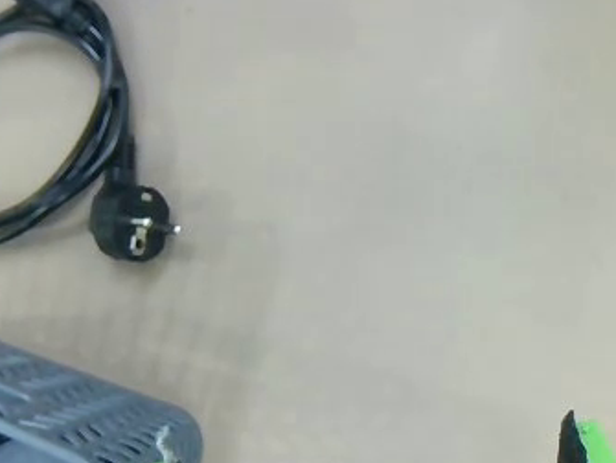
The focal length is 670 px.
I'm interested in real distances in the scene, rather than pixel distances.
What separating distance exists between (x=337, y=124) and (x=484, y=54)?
83mm

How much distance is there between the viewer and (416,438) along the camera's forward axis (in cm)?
31.8

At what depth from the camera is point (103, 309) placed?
1.152 feet

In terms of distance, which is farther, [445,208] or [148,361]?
[148,361]

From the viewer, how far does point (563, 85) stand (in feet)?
1.037

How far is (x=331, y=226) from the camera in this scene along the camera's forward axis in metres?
0.332

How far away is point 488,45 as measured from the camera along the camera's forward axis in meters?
0.324

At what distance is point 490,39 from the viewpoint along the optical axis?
1.062 feet

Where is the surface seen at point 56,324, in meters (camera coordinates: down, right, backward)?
(0.049, -0.143, -0.356)

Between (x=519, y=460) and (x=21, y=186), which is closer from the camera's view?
(x=519, y=460)

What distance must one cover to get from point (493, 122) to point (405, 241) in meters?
0.075

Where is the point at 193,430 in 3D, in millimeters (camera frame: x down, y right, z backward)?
(102, -61, -333)

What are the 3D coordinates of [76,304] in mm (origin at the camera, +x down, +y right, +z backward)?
(38, -129, -354)

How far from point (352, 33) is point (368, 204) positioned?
0.296ft

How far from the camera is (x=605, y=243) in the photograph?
0.308m

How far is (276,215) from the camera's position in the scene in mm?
337

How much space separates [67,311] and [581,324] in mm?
274

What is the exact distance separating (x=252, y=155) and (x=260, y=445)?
149mm

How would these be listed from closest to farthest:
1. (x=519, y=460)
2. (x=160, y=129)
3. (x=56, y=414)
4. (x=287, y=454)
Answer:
(x=56, y=414) → (x=519, y=460) → (x=287, y=454) → (x=160, y=129)

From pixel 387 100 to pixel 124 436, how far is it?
203 millimetres

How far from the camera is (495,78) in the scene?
0.322m

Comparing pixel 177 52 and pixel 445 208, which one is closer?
pixel 445 208

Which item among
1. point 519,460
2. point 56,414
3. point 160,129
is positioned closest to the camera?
point 56,414
